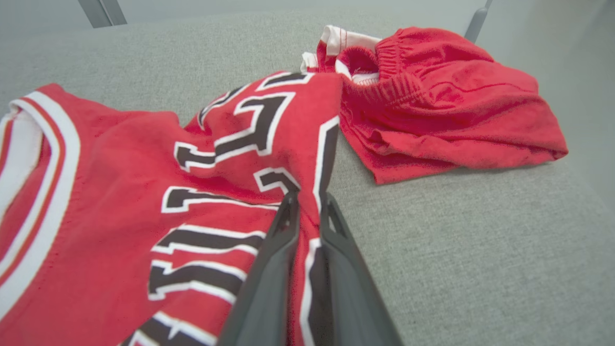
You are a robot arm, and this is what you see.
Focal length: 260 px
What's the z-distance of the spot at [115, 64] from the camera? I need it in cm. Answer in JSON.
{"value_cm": 23.9}

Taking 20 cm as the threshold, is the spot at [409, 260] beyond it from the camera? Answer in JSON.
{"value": false}

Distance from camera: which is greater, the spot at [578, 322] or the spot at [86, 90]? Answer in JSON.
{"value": "spot at [86, 90]"}

